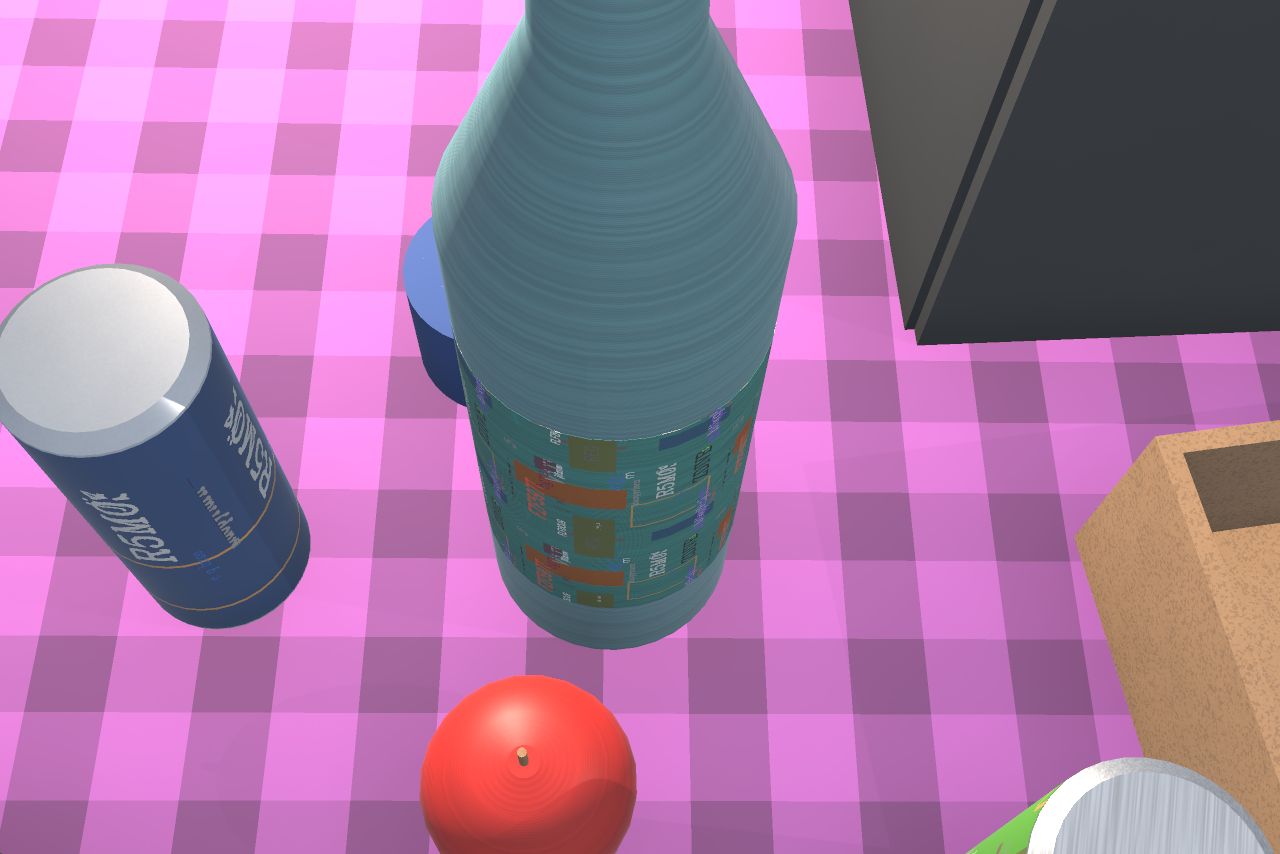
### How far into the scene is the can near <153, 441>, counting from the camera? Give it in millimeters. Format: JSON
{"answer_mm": 321}

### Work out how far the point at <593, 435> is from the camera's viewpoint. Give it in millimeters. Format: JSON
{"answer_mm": 297}

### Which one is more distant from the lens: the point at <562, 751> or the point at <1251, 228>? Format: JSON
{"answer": "point at <1251, 228>"}

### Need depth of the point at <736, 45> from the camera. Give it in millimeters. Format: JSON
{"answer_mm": 546}

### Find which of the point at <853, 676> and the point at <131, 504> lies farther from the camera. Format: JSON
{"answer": "point at <853, 676>"}

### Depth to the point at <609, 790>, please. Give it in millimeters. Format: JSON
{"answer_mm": 367}

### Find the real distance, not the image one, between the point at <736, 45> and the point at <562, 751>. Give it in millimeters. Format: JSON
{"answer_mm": 306}

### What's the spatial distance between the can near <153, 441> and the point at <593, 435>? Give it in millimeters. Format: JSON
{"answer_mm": 107}

